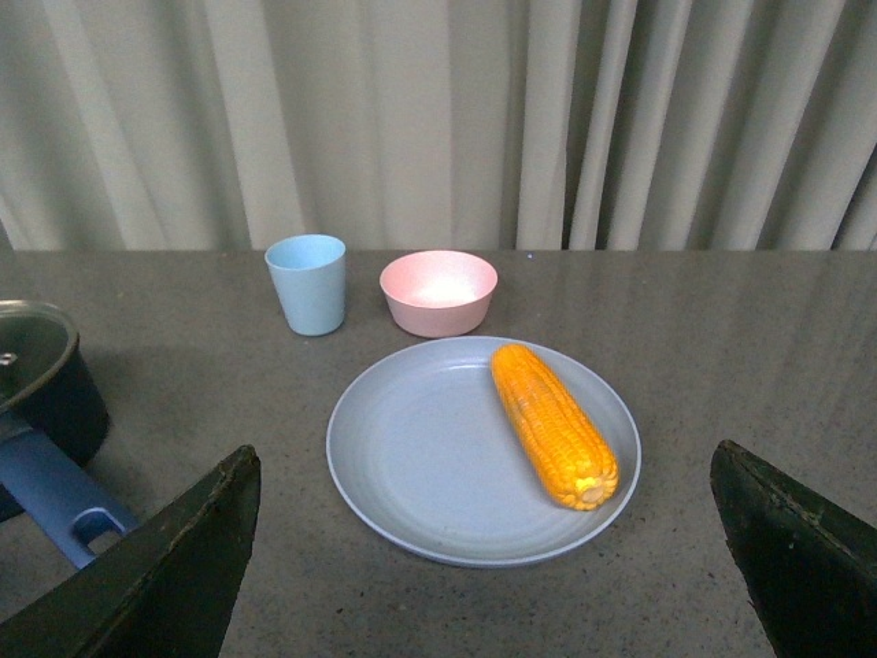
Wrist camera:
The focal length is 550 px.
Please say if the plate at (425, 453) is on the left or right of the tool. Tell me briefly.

My answer: left.

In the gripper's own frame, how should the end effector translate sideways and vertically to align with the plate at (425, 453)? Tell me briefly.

Go 0.7 inches left and 8.3 inches down.

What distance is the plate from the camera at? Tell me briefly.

Estimated at 16.1 inches.

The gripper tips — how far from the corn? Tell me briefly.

Distance is 10.4 inches.

